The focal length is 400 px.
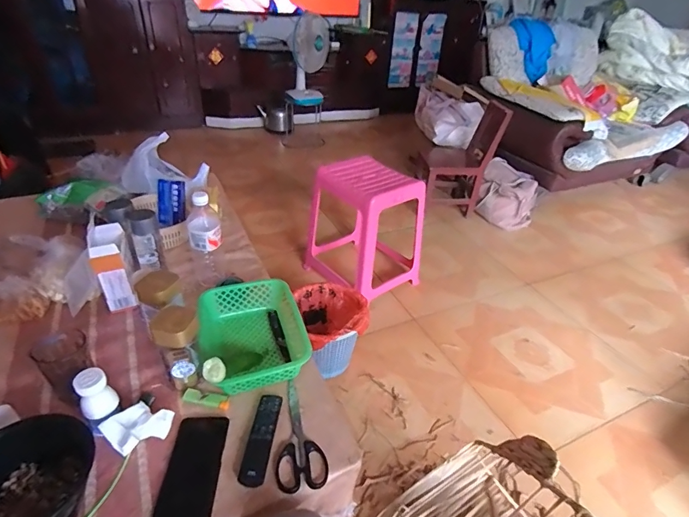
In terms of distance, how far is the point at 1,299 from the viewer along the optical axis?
784 mm

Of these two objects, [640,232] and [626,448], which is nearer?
[626,448]

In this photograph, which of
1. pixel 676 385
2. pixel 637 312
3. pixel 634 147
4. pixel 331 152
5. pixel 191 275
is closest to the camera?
pixel 191 275

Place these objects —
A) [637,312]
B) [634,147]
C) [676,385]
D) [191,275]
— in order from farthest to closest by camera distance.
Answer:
[634,147] → [637,312] → [676,385] → [191,275]

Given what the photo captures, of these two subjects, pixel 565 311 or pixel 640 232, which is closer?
pixel 565 311

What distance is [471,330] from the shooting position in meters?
1.442

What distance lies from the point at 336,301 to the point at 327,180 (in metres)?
0.428

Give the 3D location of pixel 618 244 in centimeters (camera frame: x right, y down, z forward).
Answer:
(132.2, -7.0, 193.8)

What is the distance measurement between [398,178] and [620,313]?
1.017m

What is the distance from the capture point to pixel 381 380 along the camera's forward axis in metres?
1.253

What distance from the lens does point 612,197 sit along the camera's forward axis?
2413mm

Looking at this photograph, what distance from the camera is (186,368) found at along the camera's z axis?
66.8cm

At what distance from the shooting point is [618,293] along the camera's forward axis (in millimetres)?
1653

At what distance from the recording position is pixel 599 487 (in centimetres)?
104.3

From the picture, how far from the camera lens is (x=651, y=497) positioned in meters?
1.017

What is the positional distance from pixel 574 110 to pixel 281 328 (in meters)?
1.908

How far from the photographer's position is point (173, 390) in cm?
68.0

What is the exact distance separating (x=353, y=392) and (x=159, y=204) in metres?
0.779

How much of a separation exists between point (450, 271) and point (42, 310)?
1409 millimetres

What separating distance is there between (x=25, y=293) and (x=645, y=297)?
6.809 feet

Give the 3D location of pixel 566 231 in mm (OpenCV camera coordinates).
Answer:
(1132, -135, 2041)

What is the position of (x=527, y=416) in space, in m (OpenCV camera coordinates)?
(0.542, 0.468, 1.192)

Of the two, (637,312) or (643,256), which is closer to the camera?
(637,312)
